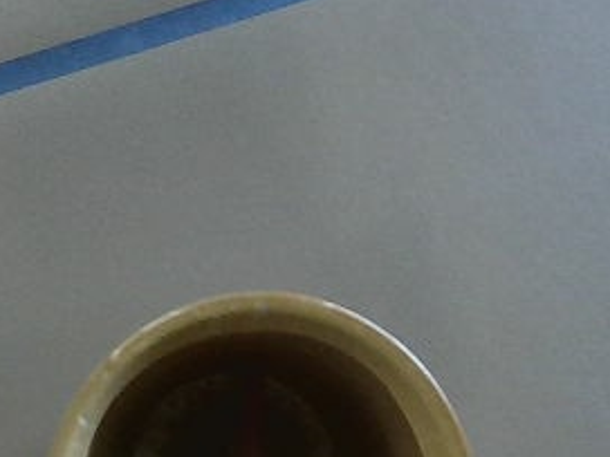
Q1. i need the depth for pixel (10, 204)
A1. approx. 12.7 in

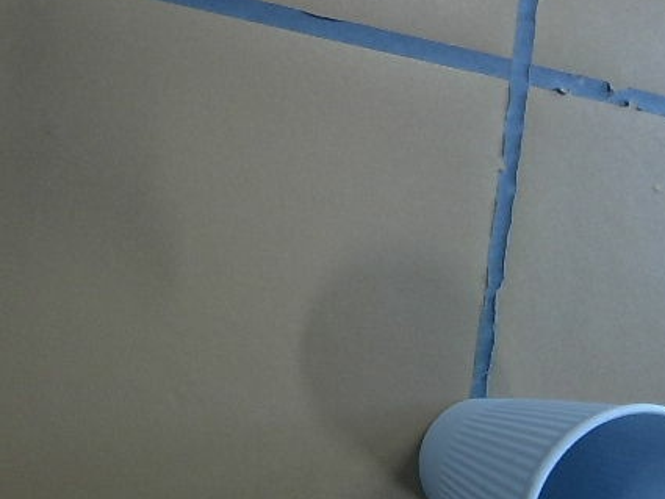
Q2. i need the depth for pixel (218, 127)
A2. approx. 11.8 in

